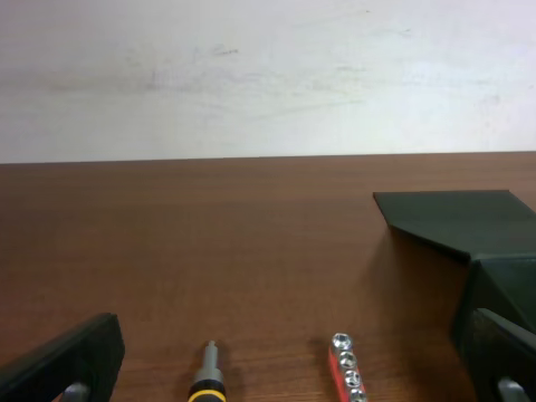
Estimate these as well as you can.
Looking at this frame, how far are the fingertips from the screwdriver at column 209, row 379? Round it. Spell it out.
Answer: Seven inches
